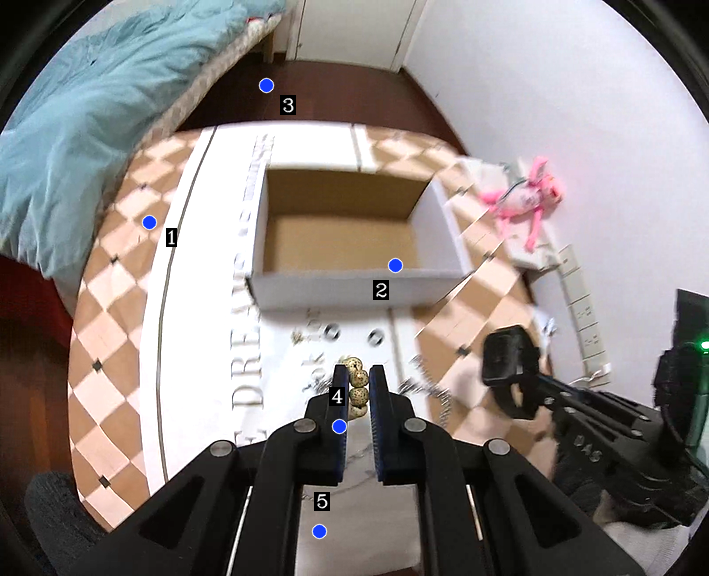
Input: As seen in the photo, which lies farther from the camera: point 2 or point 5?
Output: Point 2.
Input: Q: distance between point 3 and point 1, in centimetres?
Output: 158.6 centimetres.
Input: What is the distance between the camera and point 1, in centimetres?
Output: 24.6 centimetres.
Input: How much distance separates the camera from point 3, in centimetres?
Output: 120.5 centimetres.
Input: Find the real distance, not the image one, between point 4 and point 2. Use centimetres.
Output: 23.3 centimetres.
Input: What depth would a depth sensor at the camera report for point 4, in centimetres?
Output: 7.6 centimetres.
